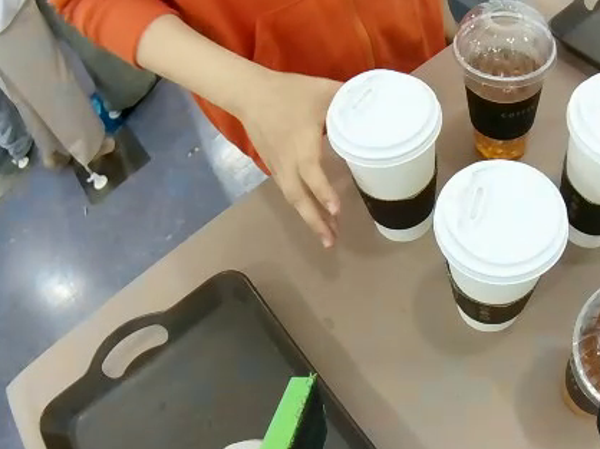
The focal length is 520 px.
Relative to the camera, the spot at pixel (249, 76) sits at a depth of 47.2 cm.
The estimated depth of the spot at pixel (498, 155) from the camera is 50.1 cm.
The spot at pixel (96, 115) sits 191.6 cm from the camera.
Measured from the camera, the spot at pixel (305, 185) is 46.7 cm away.
